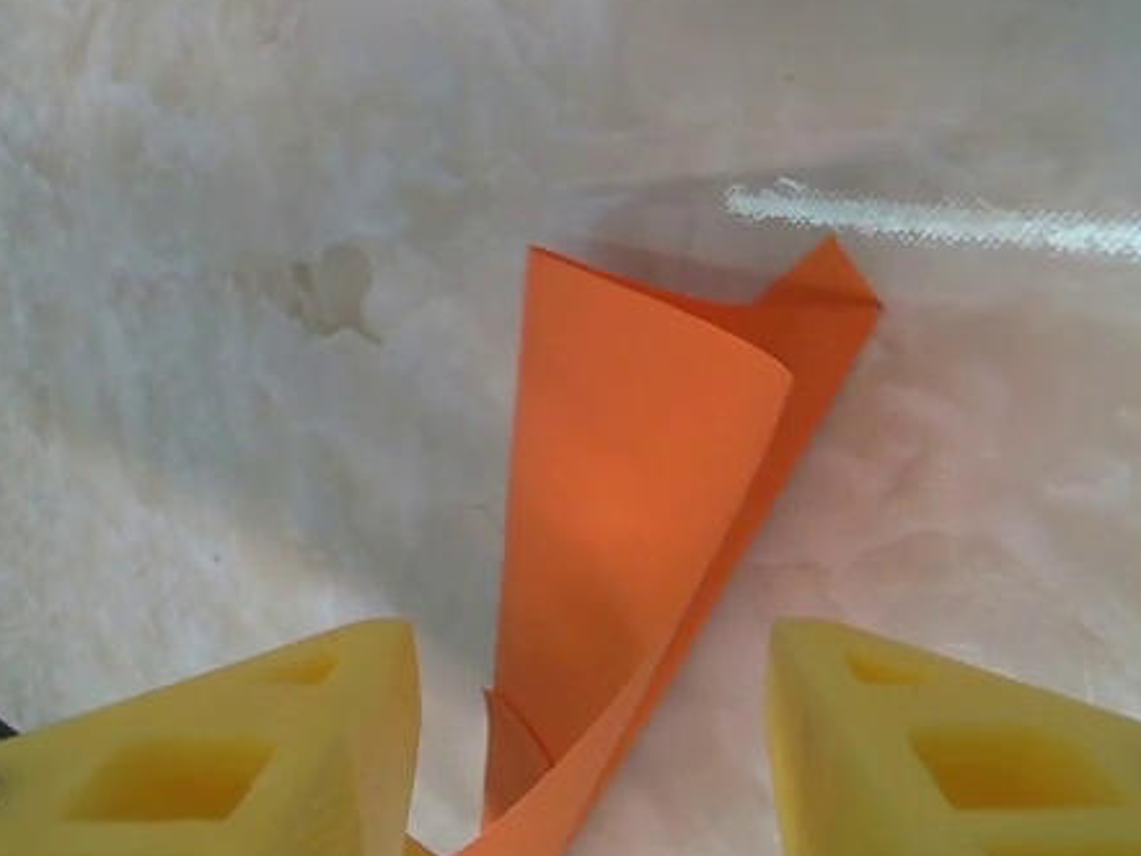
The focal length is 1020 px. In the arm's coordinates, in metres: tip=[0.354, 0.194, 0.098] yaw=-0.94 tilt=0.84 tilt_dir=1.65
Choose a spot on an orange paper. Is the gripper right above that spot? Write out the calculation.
Orange paper: pixel (671, 412)
Where the gripper would land: (987, 487)
Offset right in the image ≈ -0.058 m
Offset up in the image ≈ 0.005 m
Image right, in the arm's axes = (cos(yaw), sin(yaw)) = (cos(-0.94), sin(-0.94)) = (0.590, -0.808)
Image up, in the arm's axes = (-sin(yaw), cos(yaw)) = (0.808, 0.590)
Move = offset right · image right + offset up · image up = -0.058 · (0.590, -0.808) + 0.005 · (0.808, 0.590) = (-0.030, 0.050) m
Target = tip + move = (0.354, 0.194) + (-0.030, 0.050) = (0.324, 0.244) m
Length of the move = √((-0.030)² + 0.050²) = 0.058 m
Lined up (within 0.02 m)? 0.058 ≥ 0.02, so no
